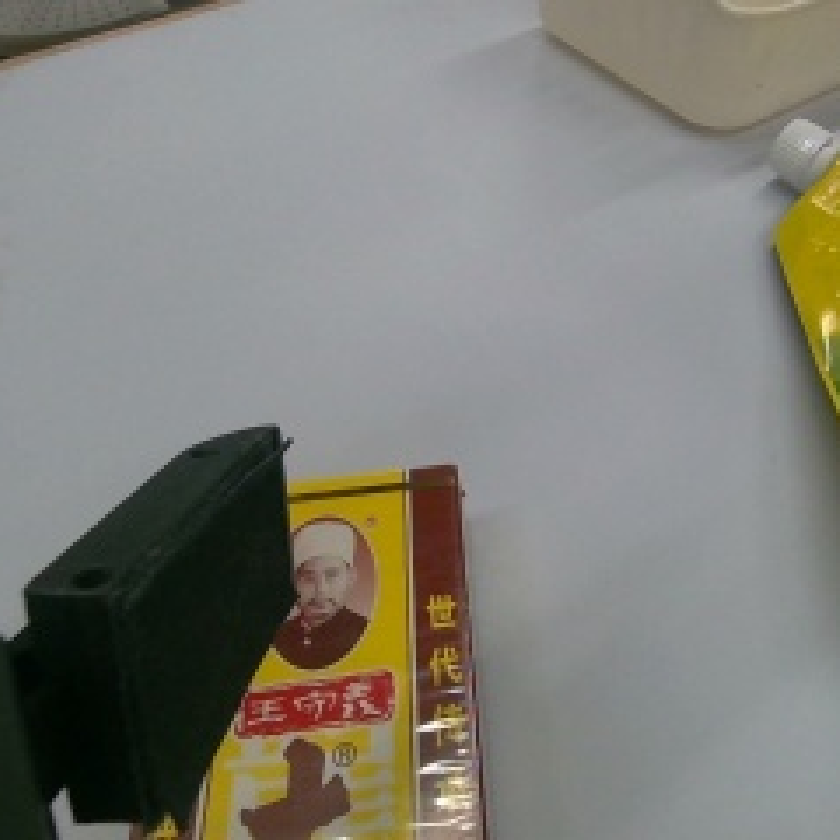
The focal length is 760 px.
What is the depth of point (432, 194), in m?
0.273
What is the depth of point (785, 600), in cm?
16.9
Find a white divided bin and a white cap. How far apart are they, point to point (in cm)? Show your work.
White divided bin: pixel (729, 61), depth ≈ 26.0 cm
White cap: pixel (806, 148), depth ≈ 25.0 cm
Offset in the image plane ≈ 4.1 cm
Depth offset = 26.0 - 25.0 = 1.0 cm
Total distance = sqrt(offset in the image plane^2 + depth offset^2) = sqrt(4.1^2 + 1.0^2) = 4.2 cm
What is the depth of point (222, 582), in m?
0.078
